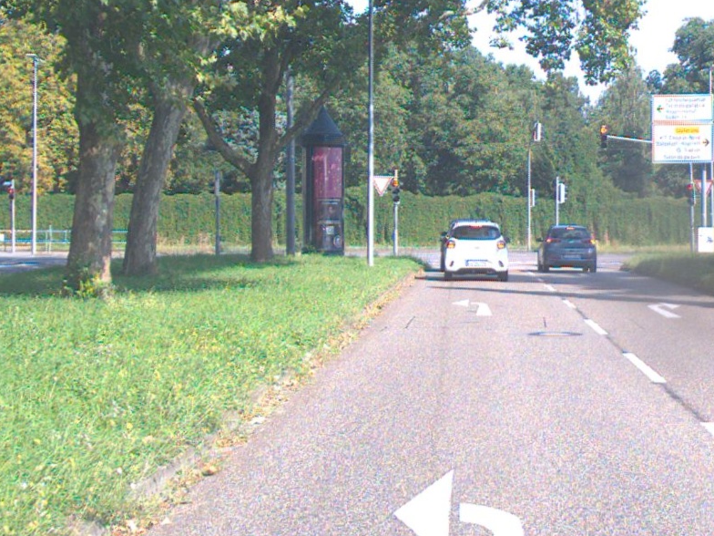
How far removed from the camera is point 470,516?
24.4 feet

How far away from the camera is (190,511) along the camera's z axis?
772 cm

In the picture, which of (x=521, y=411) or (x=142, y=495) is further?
(x=521, y=411)

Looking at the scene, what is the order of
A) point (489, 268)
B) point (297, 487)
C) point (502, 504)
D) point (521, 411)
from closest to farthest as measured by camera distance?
point (502, 504) < point (297, 487) < point (521, 411) < point (489, 268)

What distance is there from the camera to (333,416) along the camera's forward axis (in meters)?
11.3

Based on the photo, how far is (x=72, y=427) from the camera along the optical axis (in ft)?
27.3

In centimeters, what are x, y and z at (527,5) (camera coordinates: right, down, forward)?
(528, -776, 4502)

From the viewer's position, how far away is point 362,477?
8655mm

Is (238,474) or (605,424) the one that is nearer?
(238,474)

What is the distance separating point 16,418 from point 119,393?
139cm

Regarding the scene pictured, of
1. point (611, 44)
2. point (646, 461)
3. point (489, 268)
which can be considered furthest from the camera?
point (611, 44)

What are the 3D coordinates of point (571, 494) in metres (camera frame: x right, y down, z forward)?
(1.18, 1.18, 8.05)

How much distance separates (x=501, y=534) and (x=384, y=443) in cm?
300

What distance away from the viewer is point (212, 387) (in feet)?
34.7

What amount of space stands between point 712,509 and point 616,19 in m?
37.1

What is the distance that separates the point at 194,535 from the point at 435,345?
1099cm

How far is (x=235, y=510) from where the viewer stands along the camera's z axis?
25.0ft

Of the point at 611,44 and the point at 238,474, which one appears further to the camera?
the point at 611,44

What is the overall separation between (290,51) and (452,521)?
35.3 metres

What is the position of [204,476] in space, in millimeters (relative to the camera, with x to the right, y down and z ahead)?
(-878, 1147, 8716)

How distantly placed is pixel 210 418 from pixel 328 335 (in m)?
7.61

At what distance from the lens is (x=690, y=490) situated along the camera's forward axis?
8.14 meters

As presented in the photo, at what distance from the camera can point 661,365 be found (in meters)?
15.4
